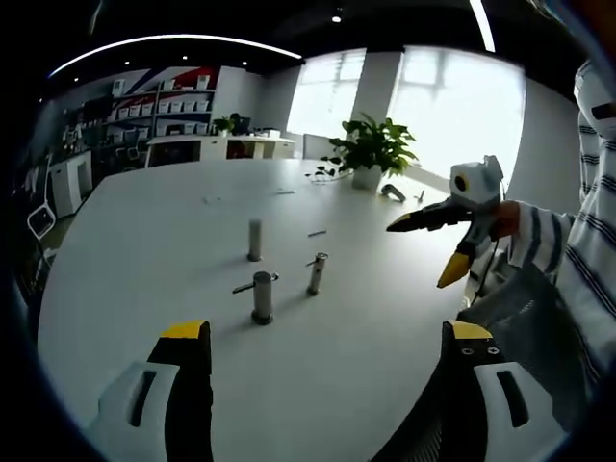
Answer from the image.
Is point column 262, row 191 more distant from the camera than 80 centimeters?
Nope.

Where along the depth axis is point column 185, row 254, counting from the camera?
Approximately 28.1 centimeters.

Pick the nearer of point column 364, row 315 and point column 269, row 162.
Point column 364, row 315.

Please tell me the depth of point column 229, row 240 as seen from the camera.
Approximately 34.7 centimeters.

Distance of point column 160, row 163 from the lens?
Approximately 337.4 centimeters.

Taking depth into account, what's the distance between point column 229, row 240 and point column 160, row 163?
Approximately 498.3 centimeters.

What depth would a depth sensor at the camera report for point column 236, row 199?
Approximately 51.8 centimeters.

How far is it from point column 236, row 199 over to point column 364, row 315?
Approximately 44.1 centimeters.

